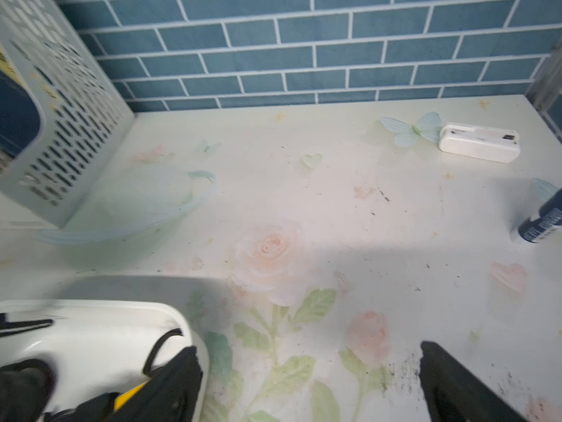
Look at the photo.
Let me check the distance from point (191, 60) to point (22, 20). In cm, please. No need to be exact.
They're about 21 cm apart.
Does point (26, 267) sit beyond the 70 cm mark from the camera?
Nope.
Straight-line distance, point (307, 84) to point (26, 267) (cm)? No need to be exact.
I get 53 cm.
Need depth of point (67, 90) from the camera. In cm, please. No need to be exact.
Estimated at 41 cm.
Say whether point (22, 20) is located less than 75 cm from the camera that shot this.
Yep.
